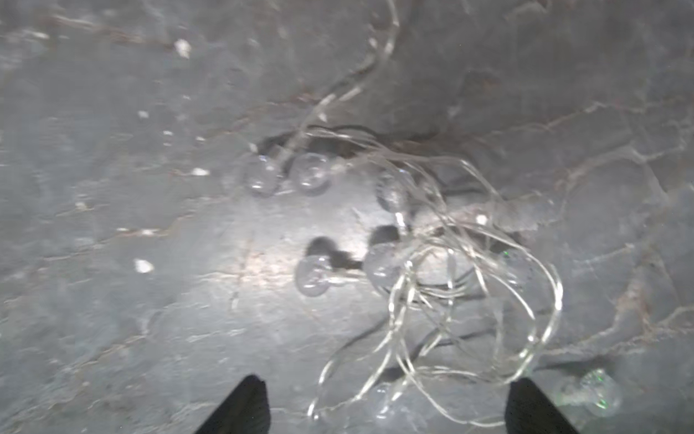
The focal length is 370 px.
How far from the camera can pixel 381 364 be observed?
188 millimetres

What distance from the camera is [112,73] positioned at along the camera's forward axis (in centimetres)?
16.1

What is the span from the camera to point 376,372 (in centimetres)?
19.1

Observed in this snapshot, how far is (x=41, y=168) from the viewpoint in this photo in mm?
182

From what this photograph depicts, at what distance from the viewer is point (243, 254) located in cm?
18.0

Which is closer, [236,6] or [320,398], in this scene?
[236,6]

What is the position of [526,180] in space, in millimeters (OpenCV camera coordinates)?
(74, -14, 144)

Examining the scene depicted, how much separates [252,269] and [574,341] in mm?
153

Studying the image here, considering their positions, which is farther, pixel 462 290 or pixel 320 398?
pixel 320 398

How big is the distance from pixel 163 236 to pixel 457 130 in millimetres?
139

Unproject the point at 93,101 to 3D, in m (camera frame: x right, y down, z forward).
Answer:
(-0.105, -0.046, 0.166)

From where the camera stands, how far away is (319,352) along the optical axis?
192 millimetres

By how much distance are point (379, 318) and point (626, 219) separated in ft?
0.38

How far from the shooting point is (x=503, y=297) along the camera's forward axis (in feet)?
0.54

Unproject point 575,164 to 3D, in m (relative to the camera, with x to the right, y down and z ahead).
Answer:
(0.092, -0.020, 0.139)

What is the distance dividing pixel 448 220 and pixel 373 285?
0.04 metres

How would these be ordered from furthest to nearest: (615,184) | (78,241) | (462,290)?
(78,241)
(462,290)
(615,184)

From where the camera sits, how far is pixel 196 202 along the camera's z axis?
0.17 meters

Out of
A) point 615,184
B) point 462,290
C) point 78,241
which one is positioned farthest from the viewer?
point 78,241

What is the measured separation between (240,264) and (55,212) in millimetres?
87

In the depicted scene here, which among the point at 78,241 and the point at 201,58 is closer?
the point at 201,58

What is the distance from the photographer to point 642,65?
0.400ft

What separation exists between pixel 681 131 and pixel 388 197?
11.8 centimetres
